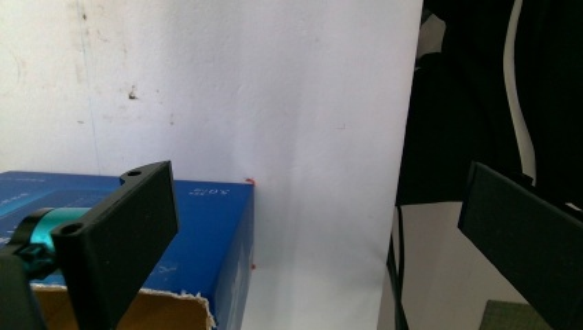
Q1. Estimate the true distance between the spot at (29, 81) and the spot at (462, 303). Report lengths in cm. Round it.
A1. 135 centimetres

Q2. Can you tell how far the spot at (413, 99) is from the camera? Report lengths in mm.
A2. 406 millimetres

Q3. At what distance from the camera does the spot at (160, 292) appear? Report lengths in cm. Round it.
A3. 14 centimetres

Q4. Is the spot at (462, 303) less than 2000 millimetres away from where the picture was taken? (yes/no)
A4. yes

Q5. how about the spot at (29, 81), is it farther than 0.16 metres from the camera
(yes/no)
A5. yes

